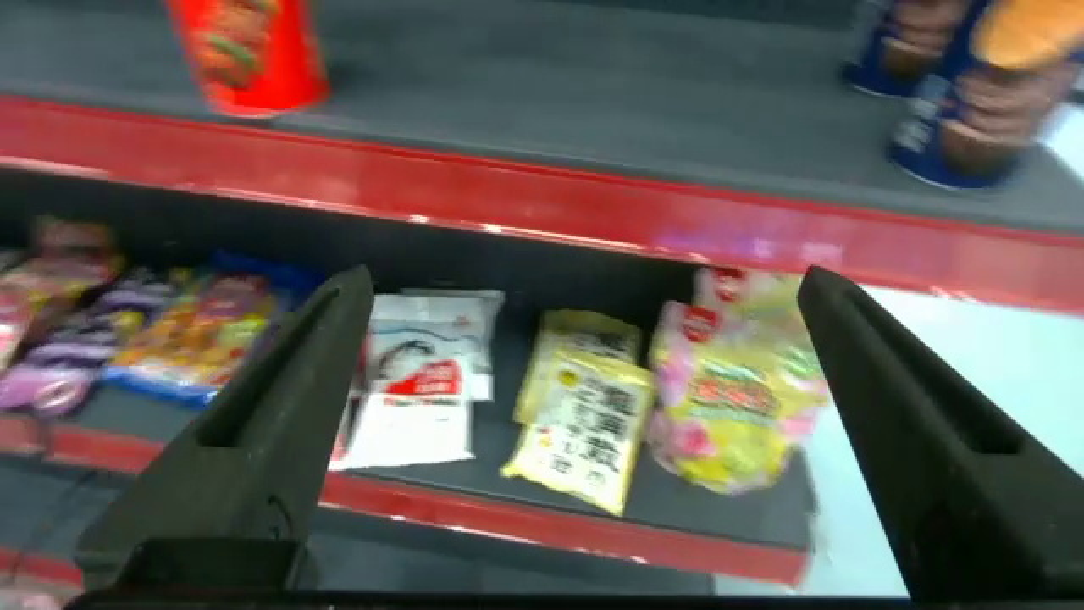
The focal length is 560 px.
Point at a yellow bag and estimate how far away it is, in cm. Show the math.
Pixel: (573, 456)
Endpoints: (539, 409), (638, 444)
Span in pixels = √((638 − 539)² + (444 − 409)²) = 105 px
True span ≈ 12.2 cm
Distance from the camera = focal length × true span / span in pixels = 560 × 12.2 / 105 = 65.1 cm
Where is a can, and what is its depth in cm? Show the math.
Pixel: (249, 41)
Endpoints: (192, 66), (310, 34)
Span in pixels = √((310 − 192)² + (66 − 34)²) = 122 px
True span ≈ 6.6 cm
Distance from the camera = focal length × true span / span in pixels = 560 × 6.6 / 122 = 30.3 cm
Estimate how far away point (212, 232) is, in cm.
81.5
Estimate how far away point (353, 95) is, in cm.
35.2
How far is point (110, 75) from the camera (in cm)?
35.9
